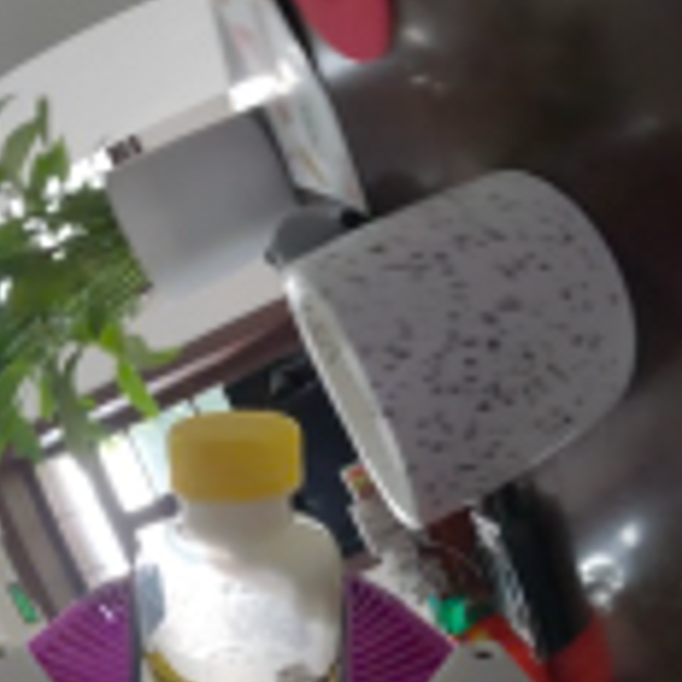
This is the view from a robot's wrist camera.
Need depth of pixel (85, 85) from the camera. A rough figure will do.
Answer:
98 centimeters
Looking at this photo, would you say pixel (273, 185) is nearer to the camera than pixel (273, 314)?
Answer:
yes
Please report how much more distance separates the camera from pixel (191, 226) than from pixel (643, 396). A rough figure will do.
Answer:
30 centimeters
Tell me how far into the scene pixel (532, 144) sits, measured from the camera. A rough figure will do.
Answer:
15 centimeters
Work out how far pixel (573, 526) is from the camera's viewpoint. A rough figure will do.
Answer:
23 centimeters
